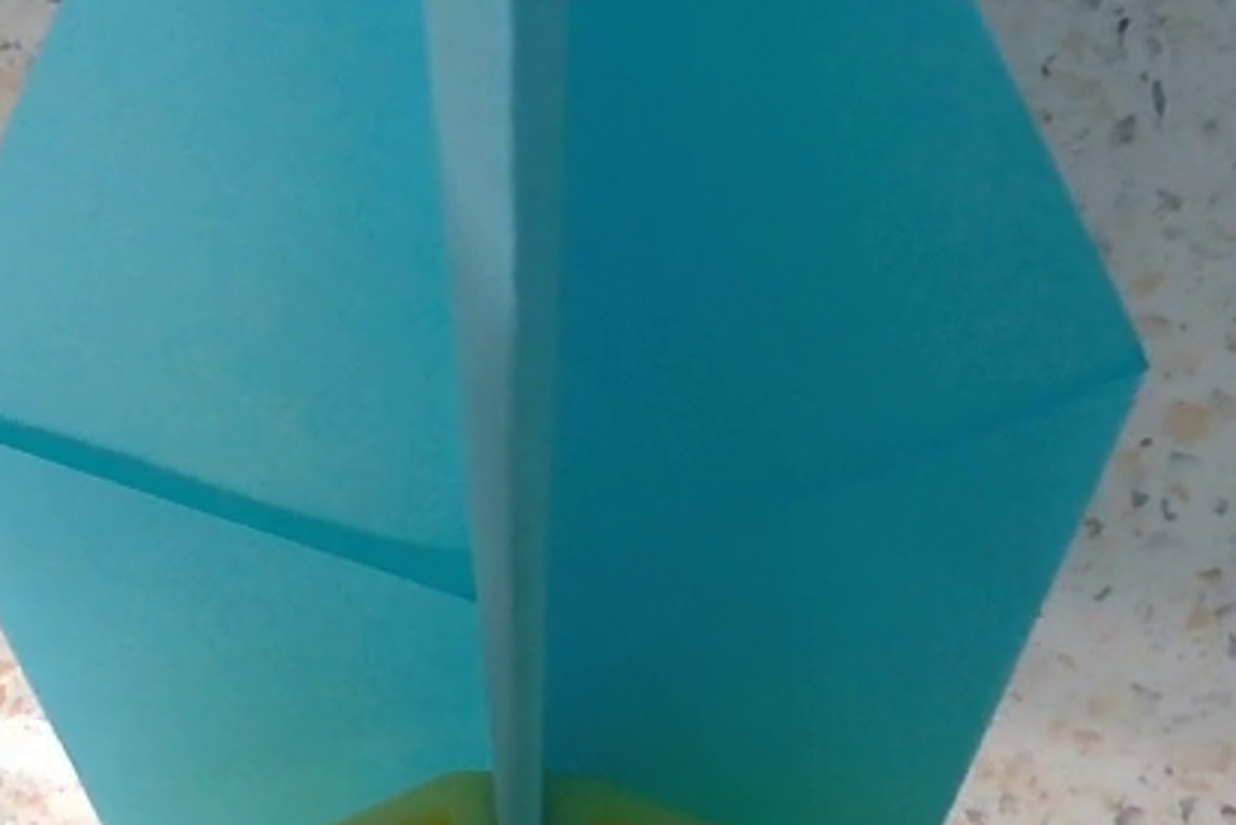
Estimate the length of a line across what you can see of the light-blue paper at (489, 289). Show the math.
Real span ≈ 8.9 cm
Opposite edges: (29, 88), (1066, 541)
Span in pixels = sqrt((1066 - 29)^2 + (541 - 88)^2) = 1132 px
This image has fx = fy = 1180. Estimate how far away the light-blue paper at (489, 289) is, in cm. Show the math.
Depth = focal length * real span / span in pixels = 1180 * 8.9 / 1132 = 9.3 cm
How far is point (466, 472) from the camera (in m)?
0.086
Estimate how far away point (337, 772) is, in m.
0.096
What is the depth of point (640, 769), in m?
0.095
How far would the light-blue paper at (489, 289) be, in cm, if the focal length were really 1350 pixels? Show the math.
Depth = focal length * real span / span in pixels = 1350 * 8.9 / 1132 = 10.6 cm
